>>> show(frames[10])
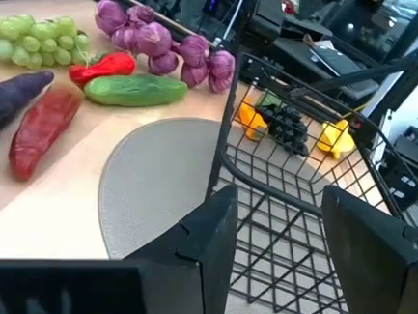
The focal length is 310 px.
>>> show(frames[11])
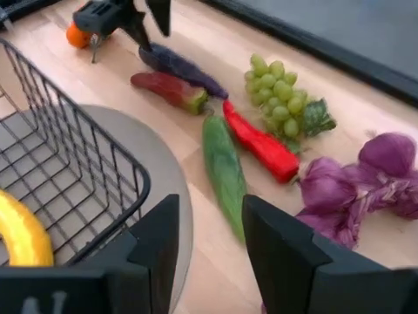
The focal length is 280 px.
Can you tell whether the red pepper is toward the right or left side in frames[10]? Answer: left
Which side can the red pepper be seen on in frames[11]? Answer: right
